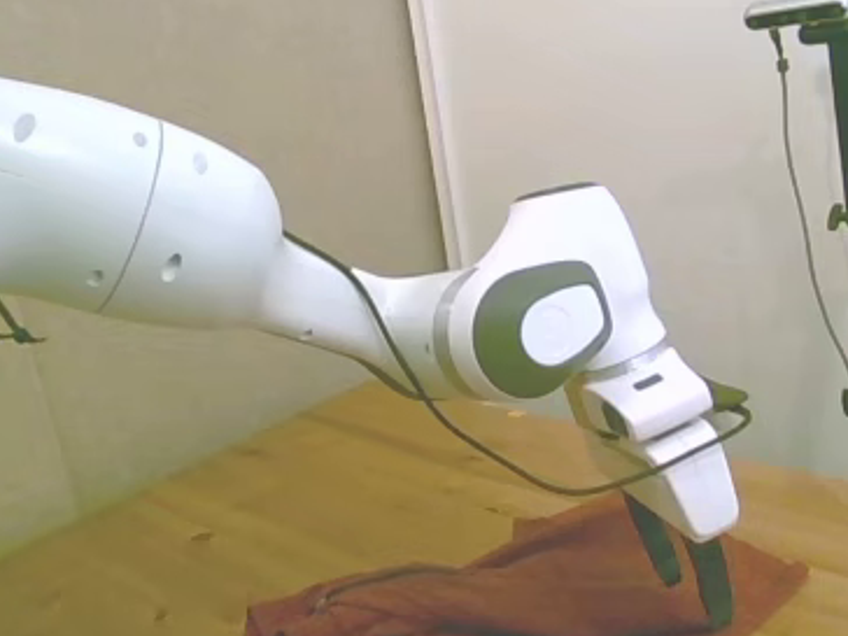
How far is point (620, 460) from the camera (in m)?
0.72
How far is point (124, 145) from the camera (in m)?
0.45
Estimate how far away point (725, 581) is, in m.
0.67
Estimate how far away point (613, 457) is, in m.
0.74
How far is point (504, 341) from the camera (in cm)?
57.8
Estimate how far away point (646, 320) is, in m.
0.66
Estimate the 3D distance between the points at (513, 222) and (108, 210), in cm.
28.2
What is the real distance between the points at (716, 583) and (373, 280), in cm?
33.3
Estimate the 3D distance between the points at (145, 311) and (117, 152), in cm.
8.2
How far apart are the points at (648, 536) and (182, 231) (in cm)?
47.6
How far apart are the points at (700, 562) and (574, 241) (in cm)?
25.0
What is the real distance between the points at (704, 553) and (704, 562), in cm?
0.8
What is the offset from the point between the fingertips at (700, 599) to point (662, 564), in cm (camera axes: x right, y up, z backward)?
-2.4, 1.7, -3.4
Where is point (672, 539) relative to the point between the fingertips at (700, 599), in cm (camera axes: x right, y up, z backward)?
-1.6, 3.8, -3.4
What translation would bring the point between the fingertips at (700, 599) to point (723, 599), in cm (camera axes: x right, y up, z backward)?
0.6, 1.8, 5.3
